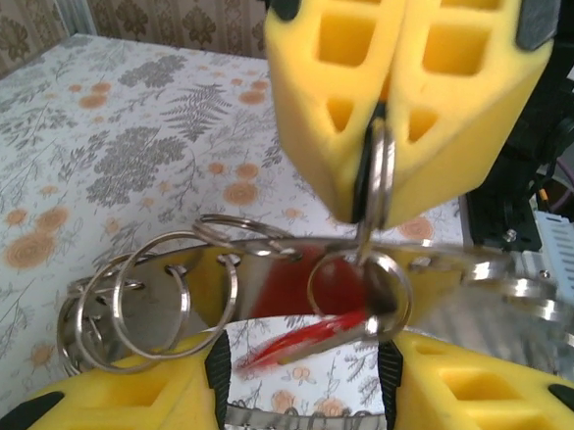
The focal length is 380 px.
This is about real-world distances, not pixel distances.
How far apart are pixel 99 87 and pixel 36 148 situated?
0.531ft

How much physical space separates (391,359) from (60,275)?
0.370m

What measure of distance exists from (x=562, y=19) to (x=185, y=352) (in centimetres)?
13.1

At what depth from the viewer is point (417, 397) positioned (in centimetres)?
6.5

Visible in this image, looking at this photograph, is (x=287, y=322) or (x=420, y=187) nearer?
(x=420, y=187)

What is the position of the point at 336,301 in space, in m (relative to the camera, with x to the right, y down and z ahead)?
(0.010, 0.018, 0.080)

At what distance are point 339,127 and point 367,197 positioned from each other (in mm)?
14

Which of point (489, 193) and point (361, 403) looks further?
point (489, 193)

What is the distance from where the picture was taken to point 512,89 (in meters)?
0.061

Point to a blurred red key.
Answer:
(289, 348)

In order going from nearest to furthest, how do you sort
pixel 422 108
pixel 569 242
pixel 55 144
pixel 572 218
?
pixel 422 108
pixel 569 242
pixel 572 218
pixel 55 144

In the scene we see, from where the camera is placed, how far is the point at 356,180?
0.062m

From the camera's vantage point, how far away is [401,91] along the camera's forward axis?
0.208 ft

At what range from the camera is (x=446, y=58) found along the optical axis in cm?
6.9

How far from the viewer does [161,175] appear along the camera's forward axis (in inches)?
18.39

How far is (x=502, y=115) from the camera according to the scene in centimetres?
6.5

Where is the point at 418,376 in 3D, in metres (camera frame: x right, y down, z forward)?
(0.023, 0.028, 0.067)

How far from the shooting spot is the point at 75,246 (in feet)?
1.281
